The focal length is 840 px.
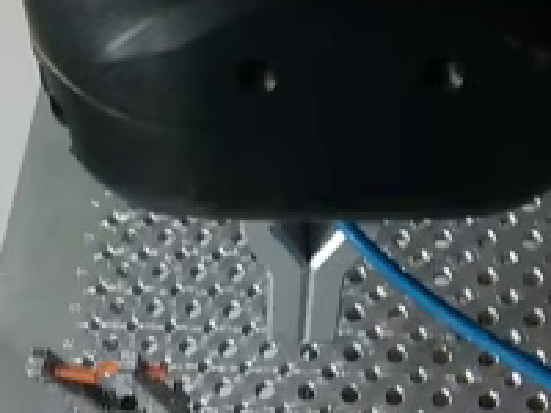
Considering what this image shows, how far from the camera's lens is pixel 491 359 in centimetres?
38.0

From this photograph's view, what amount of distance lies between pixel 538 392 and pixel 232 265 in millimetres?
154

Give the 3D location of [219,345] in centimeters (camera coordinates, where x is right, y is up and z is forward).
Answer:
(-2.7, -6.7, 39.9)

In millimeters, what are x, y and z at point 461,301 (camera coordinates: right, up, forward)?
(87, -45, 394)

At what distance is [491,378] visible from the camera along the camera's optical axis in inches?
14.66

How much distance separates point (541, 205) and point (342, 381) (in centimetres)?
12.8

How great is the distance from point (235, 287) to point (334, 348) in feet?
0.193

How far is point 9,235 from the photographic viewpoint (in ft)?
1.472

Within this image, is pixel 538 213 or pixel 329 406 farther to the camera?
pixel 538 213

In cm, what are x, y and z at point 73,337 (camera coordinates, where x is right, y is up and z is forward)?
(-10.2, -6.6, 41.4)

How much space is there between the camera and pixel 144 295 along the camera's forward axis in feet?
1.375

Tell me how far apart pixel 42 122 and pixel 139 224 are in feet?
0.306

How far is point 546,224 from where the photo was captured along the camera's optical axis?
0.403m

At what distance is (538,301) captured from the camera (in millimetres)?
386

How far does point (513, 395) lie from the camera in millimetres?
368

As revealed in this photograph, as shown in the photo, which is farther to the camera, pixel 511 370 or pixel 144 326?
pixel 144 326

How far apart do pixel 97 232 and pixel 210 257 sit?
0.065 m

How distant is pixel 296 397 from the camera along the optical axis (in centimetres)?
38.2

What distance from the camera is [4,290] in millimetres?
433

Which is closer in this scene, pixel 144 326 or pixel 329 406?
pixel 329 406

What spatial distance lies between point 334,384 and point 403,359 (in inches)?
1.33
